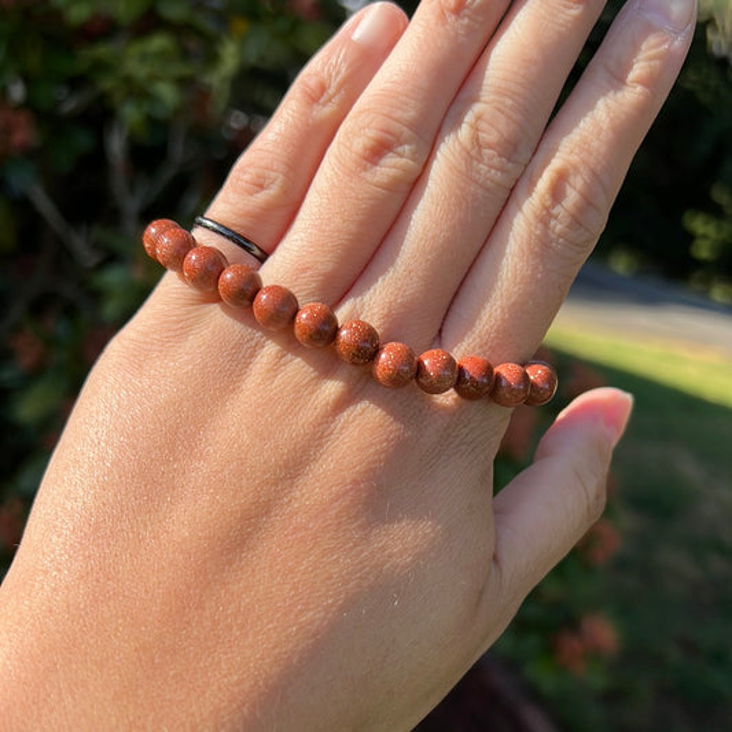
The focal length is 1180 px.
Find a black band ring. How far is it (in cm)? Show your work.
Position in the image: (232, 236)
Endpoints: (197, 216), (267, 257)
Size in pixels = sqrt((267 - 197)**2 + (257 - 216)**2) = 81 px
Actual size ~ 1.6 cm
Depth = focal length * actual size / size in pixels = 1180 * 1.6 / 81 = 23.3 cm
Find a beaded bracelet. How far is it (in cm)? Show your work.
Position in the image: (349, 334)
Endpoints: (143, 243), (543, 404)
Size in pixels = sqrt((543 - 143)**2 + (404 - 243)**2) = 431 px
Actual size ~ 7.9 cm
Depth = focal length * actual size / size in pixels = 1180 * 7.9 / 431 = 21.6 cm
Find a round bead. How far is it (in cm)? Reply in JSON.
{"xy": [203, 268], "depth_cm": 21.9}
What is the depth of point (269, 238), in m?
0.235
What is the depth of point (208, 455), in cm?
21.6
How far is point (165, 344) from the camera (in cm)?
22.6
